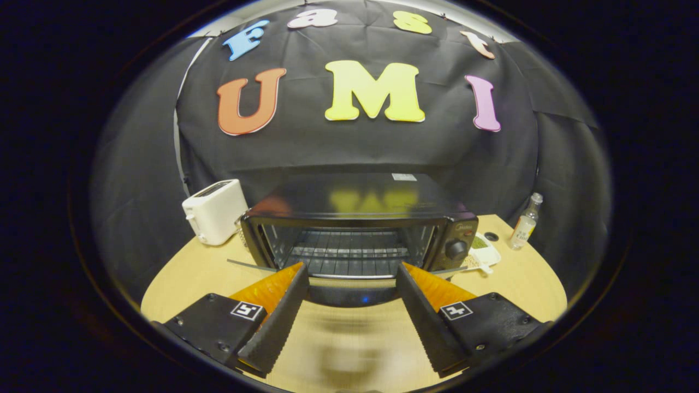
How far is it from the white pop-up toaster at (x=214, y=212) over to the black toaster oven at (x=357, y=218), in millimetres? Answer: roughly 433 mm
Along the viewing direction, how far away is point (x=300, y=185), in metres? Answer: roughly 0.345 m
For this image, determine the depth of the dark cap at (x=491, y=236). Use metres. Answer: roughly 0.426 m
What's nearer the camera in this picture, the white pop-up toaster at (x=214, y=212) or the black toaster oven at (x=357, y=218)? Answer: the black toaster oven
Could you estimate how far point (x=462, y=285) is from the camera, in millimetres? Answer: roughly 287 mm
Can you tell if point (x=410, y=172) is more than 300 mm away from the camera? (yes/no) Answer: yes
